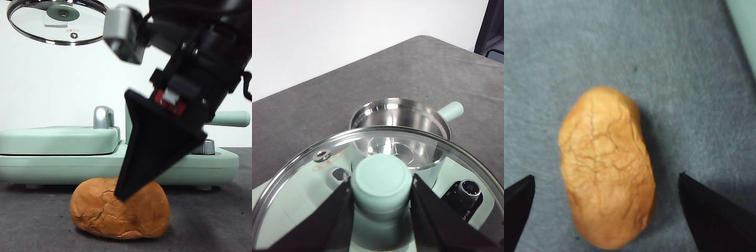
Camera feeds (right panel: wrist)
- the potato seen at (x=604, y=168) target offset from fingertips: left: 0.2 centimetres; up: 0.9 centimetres; back: 0.1 centimetres
